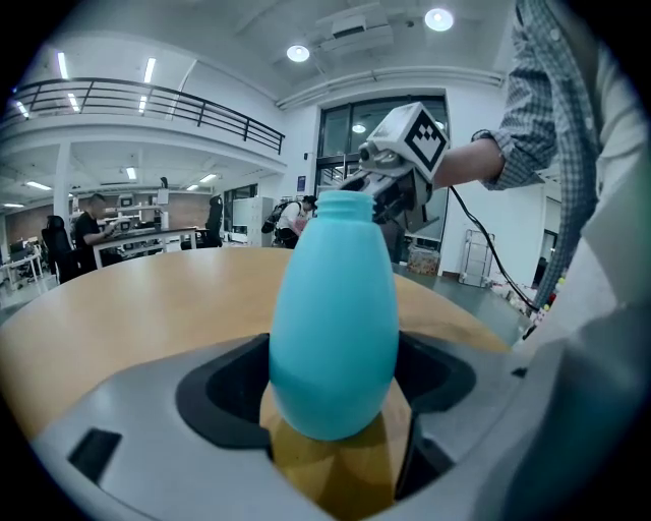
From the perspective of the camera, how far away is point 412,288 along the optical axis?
1.148 feet

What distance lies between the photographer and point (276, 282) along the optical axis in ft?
1.040

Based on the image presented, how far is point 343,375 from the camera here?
0.178ft

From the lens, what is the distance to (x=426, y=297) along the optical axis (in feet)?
0.975
